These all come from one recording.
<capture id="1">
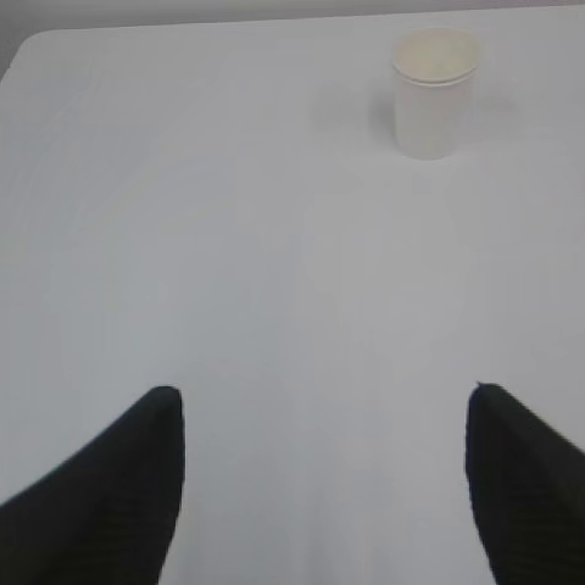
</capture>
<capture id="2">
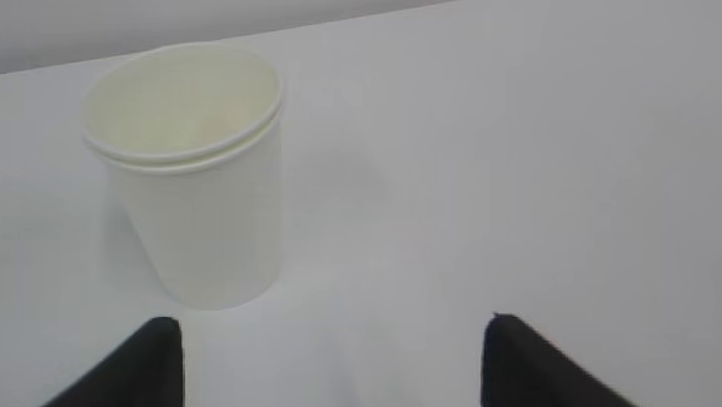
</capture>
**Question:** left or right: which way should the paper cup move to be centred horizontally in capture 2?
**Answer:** Right.

